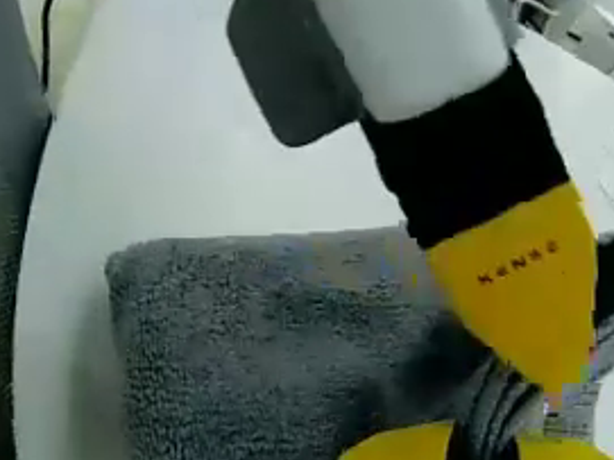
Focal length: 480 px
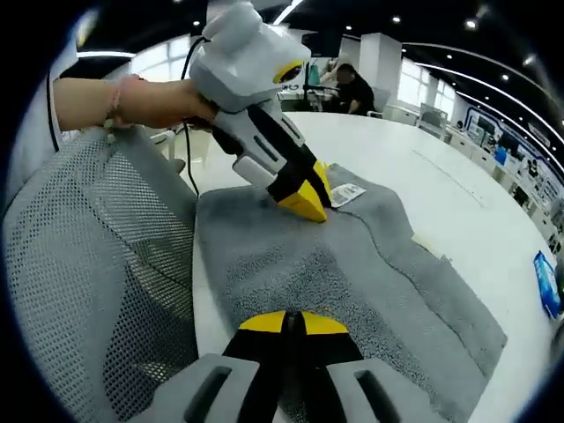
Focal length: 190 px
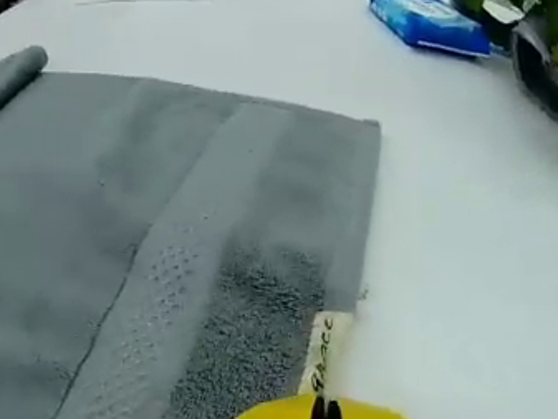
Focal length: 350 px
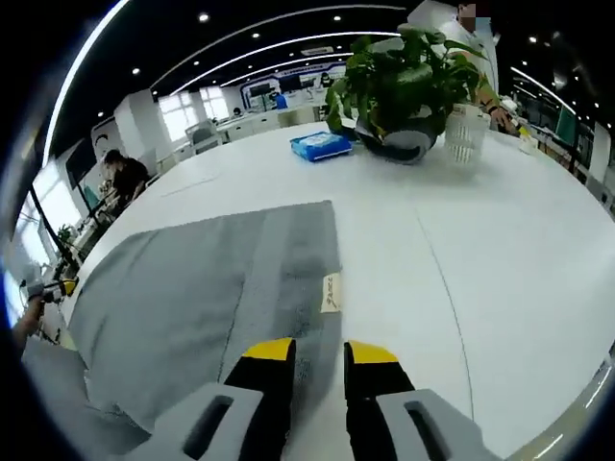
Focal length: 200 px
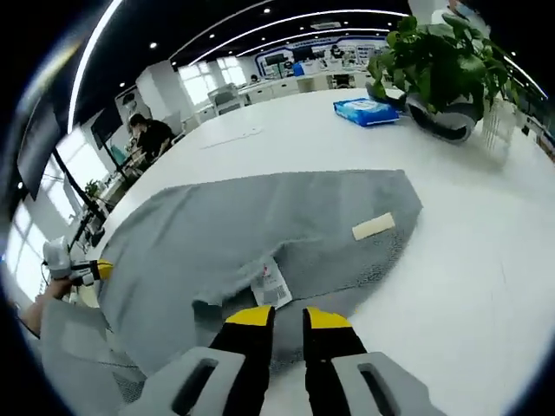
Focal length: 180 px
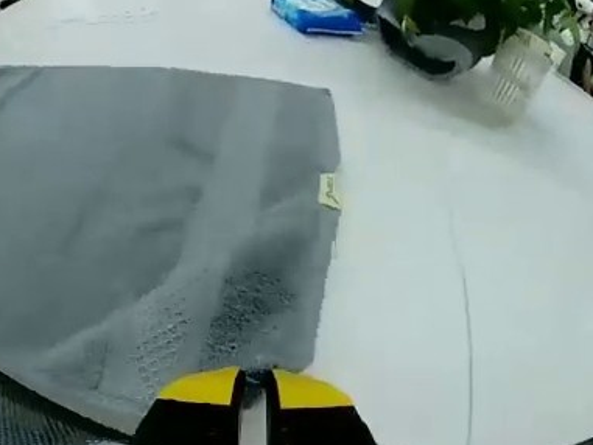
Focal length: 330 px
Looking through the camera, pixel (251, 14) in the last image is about 19 inches away.
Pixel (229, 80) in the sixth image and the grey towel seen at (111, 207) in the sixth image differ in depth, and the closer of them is the grey towel seen at (111, 207) in the sixth image.
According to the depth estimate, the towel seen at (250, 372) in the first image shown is 5 inches from the camera.
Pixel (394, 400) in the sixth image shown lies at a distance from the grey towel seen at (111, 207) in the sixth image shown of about 9 inches.
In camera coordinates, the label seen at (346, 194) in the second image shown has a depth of 8 inches.
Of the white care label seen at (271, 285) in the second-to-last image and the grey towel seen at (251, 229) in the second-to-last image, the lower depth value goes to the white care label.
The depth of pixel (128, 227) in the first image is 9 inches.
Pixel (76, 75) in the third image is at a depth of 11 inches.
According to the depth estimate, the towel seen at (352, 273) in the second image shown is 5 inches from the camera.
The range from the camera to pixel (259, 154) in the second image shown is 5 inches.
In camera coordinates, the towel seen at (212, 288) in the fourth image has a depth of 8 inches.
